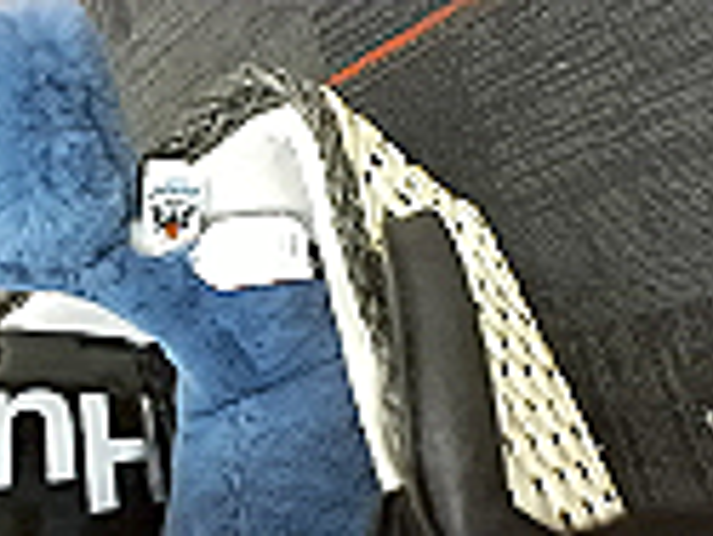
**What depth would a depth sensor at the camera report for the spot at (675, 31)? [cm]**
29.2

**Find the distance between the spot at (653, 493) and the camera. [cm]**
28.1

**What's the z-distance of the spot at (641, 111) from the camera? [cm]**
29.8

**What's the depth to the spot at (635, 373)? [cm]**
29.0

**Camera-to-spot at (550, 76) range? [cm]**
32.8

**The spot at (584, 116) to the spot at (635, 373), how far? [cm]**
15.9

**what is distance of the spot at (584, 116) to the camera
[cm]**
31.5

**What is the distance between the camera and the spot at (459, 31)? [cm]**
36.6

